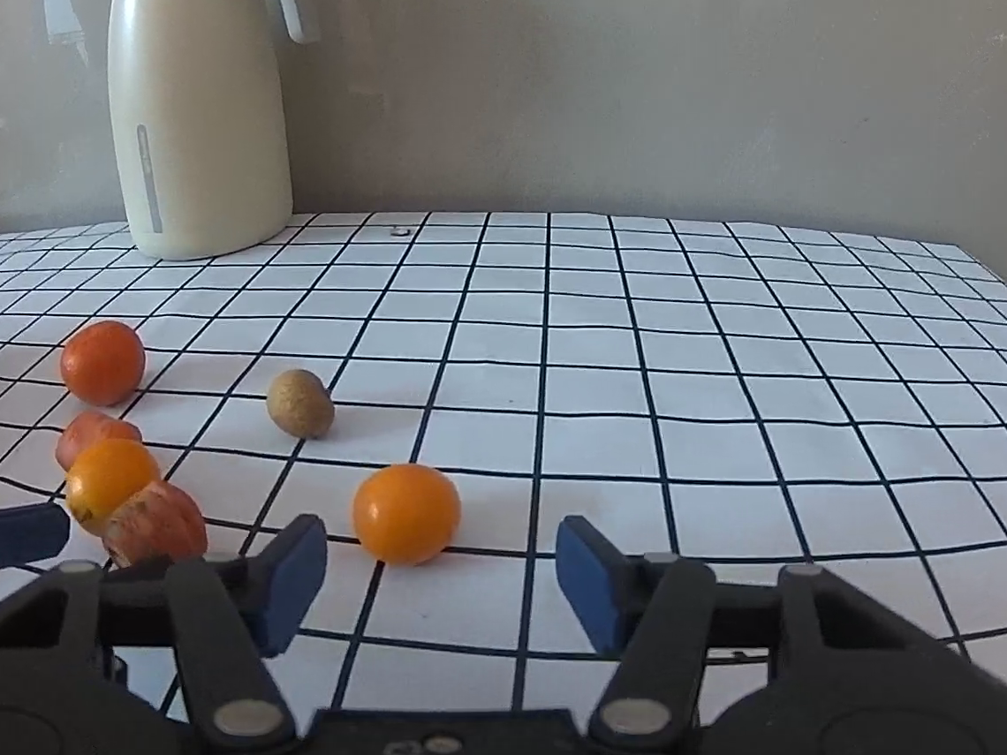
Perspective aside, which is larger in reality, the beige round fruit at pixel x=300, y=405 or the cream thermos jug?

cream thermos jug

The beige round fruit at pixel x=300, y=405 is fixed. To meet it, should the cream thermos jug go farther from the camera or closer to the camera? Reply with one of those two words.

closer

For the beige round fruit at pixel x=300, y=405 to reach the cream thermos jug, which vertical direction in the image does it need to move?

up

